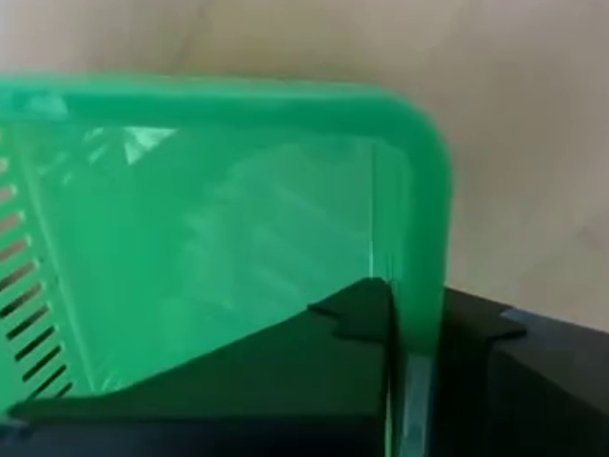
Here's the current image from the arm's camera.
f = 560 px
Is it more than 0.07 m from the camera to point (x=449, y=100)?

yes

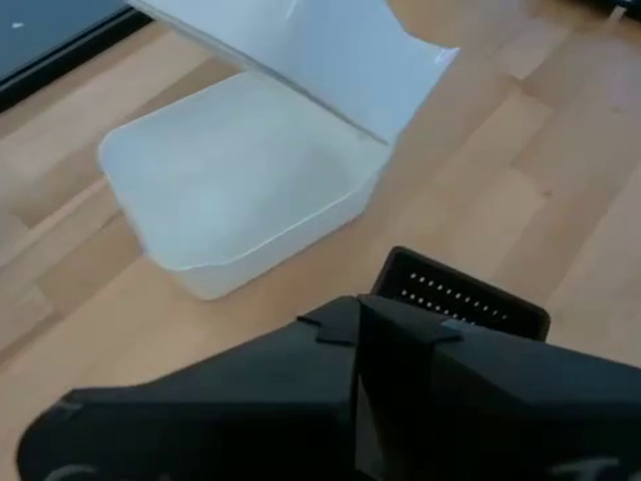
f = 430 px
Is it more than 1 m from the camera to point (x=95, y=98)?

no

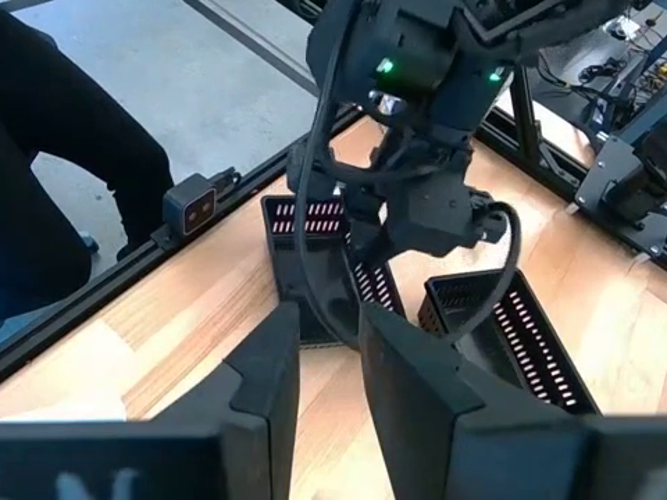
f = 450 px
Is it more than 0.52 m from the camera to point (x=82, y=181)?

yes

